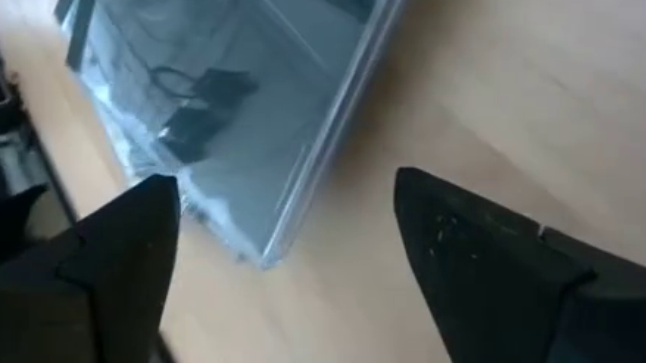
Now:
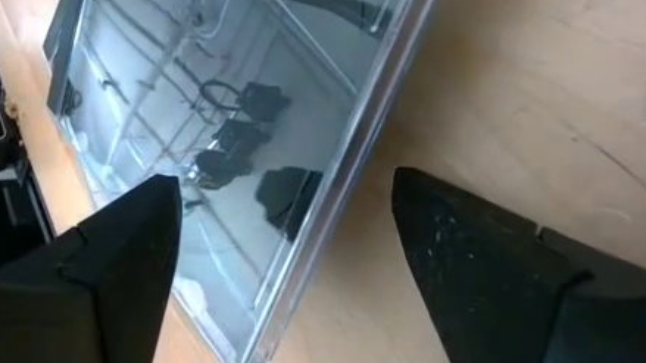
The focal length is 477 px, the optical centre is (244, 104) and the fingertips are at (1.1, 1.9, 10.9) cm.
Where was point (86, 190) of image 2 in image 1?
[100, 145]
